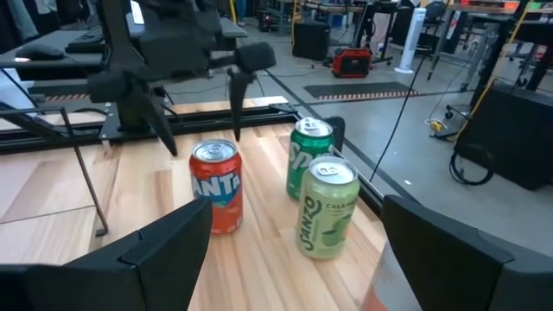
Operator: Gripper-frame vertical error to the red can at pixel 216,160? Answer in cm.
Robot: down 6.2
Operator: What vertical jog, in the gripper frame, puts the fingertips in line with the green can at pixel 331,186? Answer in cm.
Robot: down 7.8
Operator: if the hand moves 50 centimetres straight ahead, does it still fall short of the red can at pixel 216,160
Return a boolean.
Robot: False
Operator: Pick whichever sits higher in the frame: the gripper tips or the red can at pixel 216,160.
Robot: The red can at pixel 216,160
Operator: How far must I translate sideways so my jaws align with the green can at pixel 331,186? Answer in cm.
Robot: right 4.9
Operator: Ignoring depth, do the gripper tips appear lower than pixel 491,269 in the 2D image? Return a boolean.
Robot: False
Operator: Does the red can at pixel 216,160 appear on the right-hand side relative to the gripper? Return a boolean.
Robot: False
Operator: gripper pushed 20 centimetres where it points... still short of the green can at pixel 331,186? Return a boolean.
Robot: False
